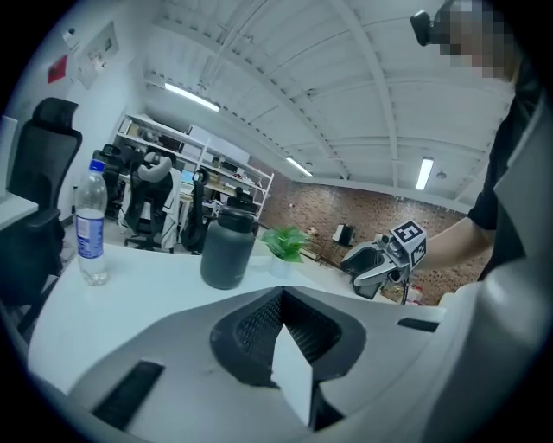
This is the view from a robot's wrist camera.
Input: i need the depth for pixel (369, 150)
In m, please.
Output: 2.29 m
Input: i need the depth for pixel (298, 236)
In m, please.
Output: 0.45 m
Input: i need the depth for pixel (220, 125)
In m, please.
Output: 3.01 m
Input: i need the depth for pixel (192, 128)
In m, please.
Output: 3.10 m
Input: i need the depth for pixel (362, 175)
In m, please.
Output: 3.45 m
Input: i need the depth for pixel (200, 217)
In m, please.
Output: 1.15 m
